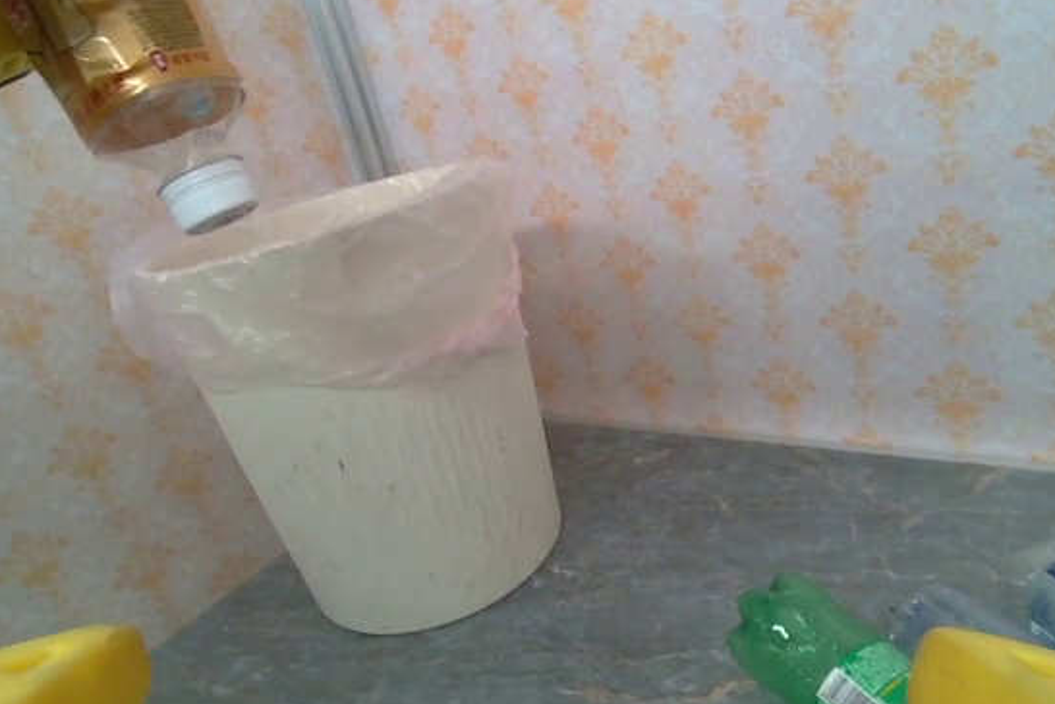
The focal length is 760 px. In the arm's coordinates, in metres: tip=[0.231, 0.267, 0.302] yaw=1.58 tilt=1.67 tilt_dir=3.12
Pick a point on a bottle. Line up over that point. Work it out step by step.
Bottle: pixel (132, 29)
Spot straight below the gripper: below the image
Gap right in the image ≈ -0.104 m
Gap up in the image ≈ 0.198 m
Image right, in the arm's axes = (cos(yaw), sin(yaw)) = (cos(1.58), sin(1.58)) = (-0.009, 1.000)
Image up, in the arm's axes = (-sin(yaw), cos(yaw)) = (-1.000, -0.009)
Move = gap right × image right + gap up × image up = -0.104 × (-0.009, 1.000) + 0.198 × (-1.000, -0.009) = (-0.197, -0.106) m
Target = tip + move = (0.231, 0.267) + (-0.197, -0.106) = (0.034, 0.161) m
Distance to move = √((-0.197)² + (-0.106)²) = 0.224 m
Lined up before moving (within 0.02 m)? 0.224 ≥ 0.02, so no
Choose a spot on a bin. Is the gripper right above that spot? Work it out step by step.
Bin: pixel (397, 484)
Spot straight below the gripper: below the image
Gap right in the image ≈ -0.132 m
Gap up in the image ≈ 0.374 m
Image right, in the arm's axes = (cos(yaw), sin(yaw)) = (cos(1.58), sin(1.58)) = (-0.009, 1.000)
Image up, in the arm's axes = (-sin(yaw), cos(yaw)) = (-1.000, -0.009)
Move = gap right × image right + gap up × image up = -0.132 × (-0.009, 1.000) + 0.374 × (-1.000, -0.009) = (-0.373, -0.135) m
Target = tip + move = (0.231, 0.267) + (-0.373, -0.135) = (-0.142, 0.132) m
Distance to move = √((-0.373)² + (-0.135)²) = 0.397 m
Lined up (within 0.02 m)? 0.397 ≥ 0.02, so no
